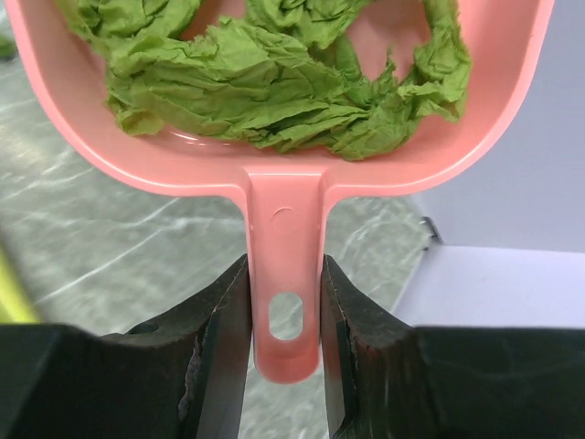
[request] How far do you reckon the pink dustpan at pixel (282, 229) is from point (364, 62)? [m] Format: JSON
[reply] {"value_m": 0.064}
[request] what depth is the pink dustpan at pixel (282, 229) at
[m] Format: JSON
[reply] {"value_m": 0.125}
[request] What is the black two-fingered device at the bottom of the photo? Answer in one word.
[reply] Gripper
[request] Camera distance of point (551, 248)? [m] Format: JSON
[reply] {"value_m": 0.526}
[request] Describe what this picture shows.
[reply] A black gripper holds a pink dustpan-like scoop by its handle, with crumpled green paper in it, above a grey marbled surface.
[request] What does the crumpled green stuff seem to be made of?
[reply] It seems to be made of thin, wrinkled paper.
